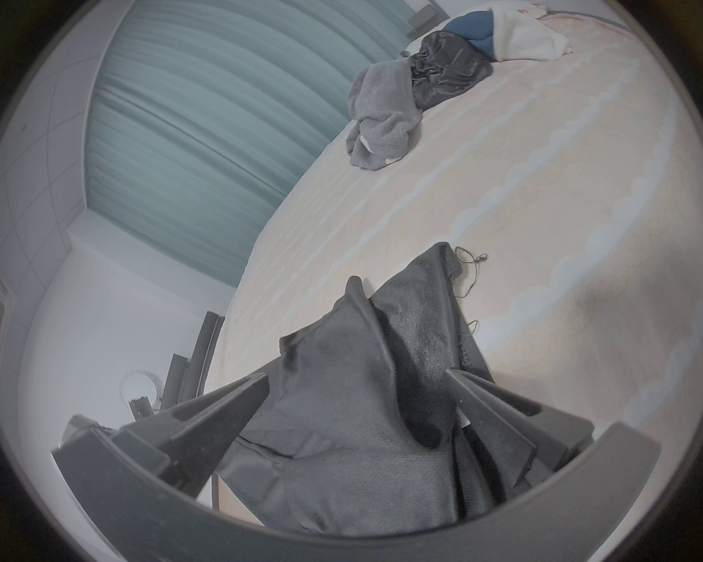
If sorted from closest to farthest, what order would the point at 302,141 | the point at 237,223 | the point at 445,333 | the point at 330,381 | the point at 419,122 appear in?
the point at 445,333, the point at 330,381, the point at 419,122, the point at 302,141, the point at 237,223

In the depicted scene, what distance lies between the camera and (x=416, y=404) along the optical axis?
0.089 metres

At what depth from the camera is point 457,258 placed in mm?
113

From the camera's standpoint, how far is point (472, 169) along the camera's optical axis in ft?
0.440

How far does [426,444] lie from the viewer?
0.073 m

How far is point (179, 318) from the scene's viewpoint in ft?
5.685

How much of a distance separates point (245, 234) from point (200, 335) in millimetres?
1302

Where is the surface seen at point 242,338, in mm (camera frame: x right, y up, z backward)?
(-303, -159, -475)

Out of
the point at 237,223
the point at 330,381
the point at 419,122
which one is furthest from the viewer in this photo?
the point at 237,223

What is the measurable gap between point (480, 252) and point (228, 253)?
2299 mm

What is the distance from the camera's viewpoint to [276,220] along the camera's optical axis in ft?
3.205

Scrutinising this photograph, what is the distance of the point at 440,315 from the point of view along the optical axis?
0.340ft

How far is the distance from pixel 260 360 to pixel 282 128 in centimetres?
147.7

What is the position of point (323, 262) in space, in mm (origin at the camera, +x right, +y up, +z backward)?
(-40, 27, -268)

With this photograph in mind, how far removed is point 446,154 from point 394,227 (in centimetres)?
10.2

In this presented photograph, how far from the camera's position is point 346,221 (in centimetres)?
27.2

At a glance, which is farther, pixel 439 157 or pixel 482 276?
pixel 439 157

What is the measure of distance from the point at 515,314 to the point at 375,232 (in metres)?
0.156

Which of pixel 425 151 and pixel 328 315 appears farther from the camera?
pixel 425 151

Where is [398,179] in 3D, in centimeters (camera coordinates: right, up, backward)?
(5.9, 12.8, -21.5)

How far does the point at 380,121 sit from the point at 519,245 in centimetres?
24.8

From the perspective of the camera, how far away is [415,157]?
20.9cm

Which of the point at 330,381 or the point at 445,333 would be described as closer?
the point at 445,333
